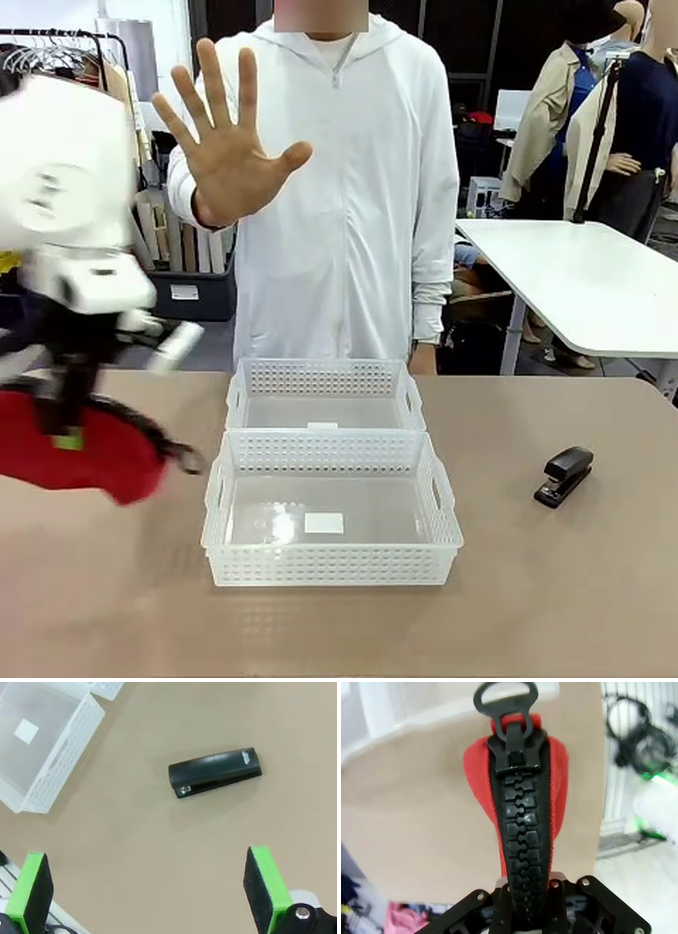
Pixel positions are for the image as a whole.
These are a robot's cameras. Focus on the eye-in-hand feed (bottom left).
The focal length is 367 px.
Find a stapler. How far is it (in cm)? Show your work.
Pixel: (215, 772)
Edges: (171, 783), (257, 758)
Size in pixels = √((257 - 171)² + (783 - 758)²) = 90 px
True size ≈ 11.3 cm
Depth = focal length · true size / size in pixels = 367 · 11.3 / 90 = 46.1 cm
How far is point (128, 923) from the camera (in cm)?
46.8
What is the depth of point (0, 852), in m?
0.746
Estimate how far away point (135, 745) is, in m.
0.552
